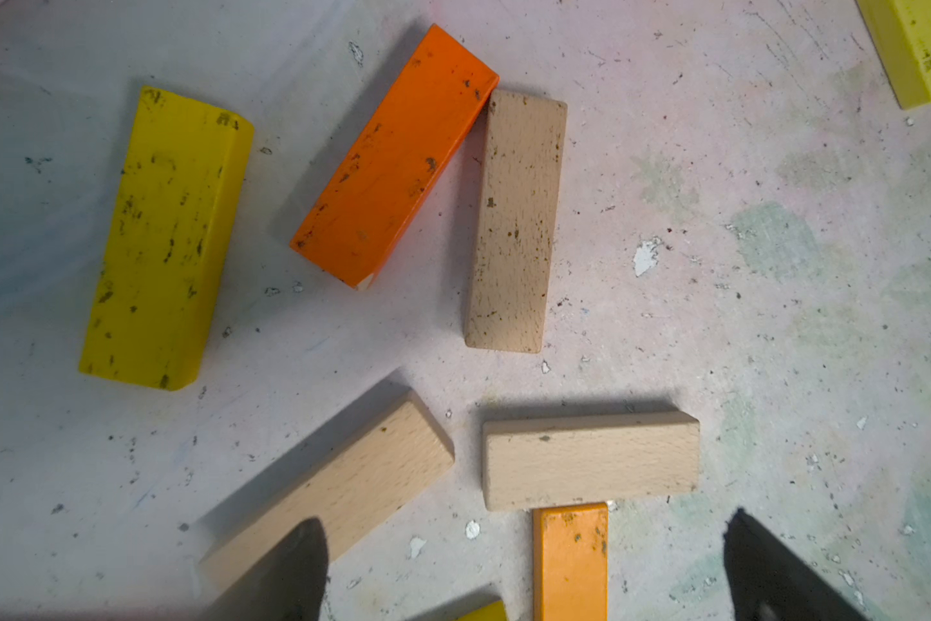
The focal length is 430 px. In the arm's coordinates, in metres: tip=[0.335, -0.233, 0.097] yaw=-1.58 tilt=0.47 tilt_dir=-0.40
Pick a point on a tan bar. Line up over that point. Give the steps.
Tan bar: at (590, 460)
Spot straight below the gripper: (487, 401)
Offset right in the image: about 0.039 m
Offset up in the image: about -0.021 m
Image right, in the arm's axes = (cos(yaw), sin(yaw)) = (cos(-1.58), sin(-1.58)) = (-0.009, -1.000)
Image up, in the arm's axes = (-sin(yaw), cos(yaw)) = (1.000, -0.009)
Move = offset right * image right + offset up * image up = 0.039 * (-0.009, -1.000) + (-0.021) * (1.000, -0.009) = (-0.021, -0.039) m
Target = tip + move = (0.335, -0.233) + (-0.021, -0.039) = (0.314, -0.272) m
Length of the move = sqrt((-0.021)^2 + (-0.039)^2) = 0.044 m
Lined up already (within 0.02 m)? 0.044 >= 0.02, so no
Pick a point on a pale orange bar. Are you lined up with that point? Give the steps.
Pale orange bar: at (569, 574)
Spot straight below the gripper: (487, 401)
Offset right in the image: about 0.032 m
Offset up in the image: about -0.065 m
Image right, in the arm's axes = (cos(yaw), sin(yaw)) = (cos(-1.58), sin(-1.58)) = (-0.009, -1.000)
Image up, in the arm's axes = (-sin(yaw), cos(yaw)) = (1.000, -0.009)
Move = offset right * image right + offset up * image up = 0.032 * (-0.009, -1.000) + (-0.065) * (1.000, -0.009) = (-0.065, -0.031) m
Target = tip + move = (0.335, -0.233) + (-0.065, -0.031) = (0.270, -0.264) m
Length of the move = sqrt((-0.065)^2 + (-0.031)^2) = 0.072 m
Lined up (within 0.02 m)? 0.072 >= 0.02, so no
